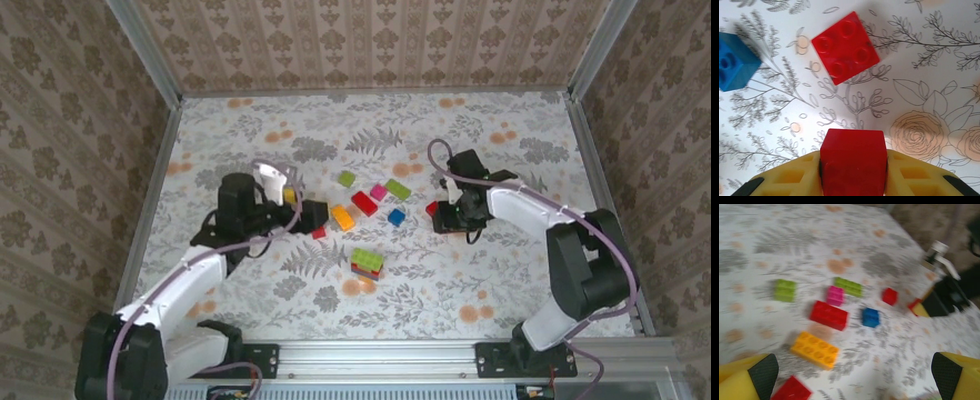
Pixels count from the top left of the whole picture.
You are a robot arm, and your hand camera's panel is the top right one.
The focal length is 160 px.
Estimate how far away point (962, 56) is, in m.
0.097
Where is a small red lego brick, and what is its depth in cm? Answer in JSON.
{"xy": [853, 153], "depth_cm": 7.5}
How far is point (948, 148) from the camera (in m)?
0.111
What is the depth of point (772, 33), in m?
0.120
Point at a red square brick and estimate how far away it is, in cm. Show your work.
Location: (845, 47)
Opposite edges: (832, 25), (858, 73)
Apparent span = sqrt((858 - 832)^2 + (73 - 25)^2) = 55 px
Real span ≈ 3.1 cm
Distance from the camera = focal length * real span / apparent span = 160 * 3.1 / 55 = 9.0 cm
